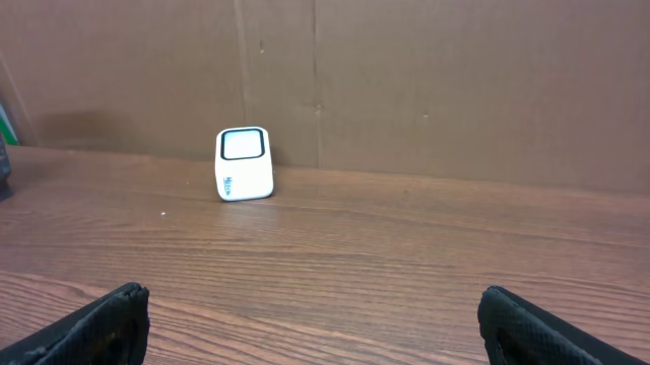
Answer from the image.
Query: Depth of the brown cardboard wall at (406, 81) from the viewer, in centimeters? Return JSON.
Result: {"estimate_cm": 55.3}
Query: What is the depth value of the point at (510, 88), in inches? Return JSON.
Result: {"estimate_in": 20.4}
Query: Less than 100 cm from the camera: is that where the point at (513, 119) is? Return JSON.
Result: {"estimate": true}
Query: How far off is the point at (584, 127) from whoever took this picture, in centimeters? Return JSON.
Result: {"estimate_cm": 51.5}
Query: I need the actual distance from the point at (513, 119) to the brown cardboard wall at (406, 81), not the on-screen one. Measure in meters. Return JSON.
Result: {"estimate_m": 0.184}
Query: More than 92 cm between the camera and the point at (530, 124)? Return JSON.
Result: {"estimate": false}
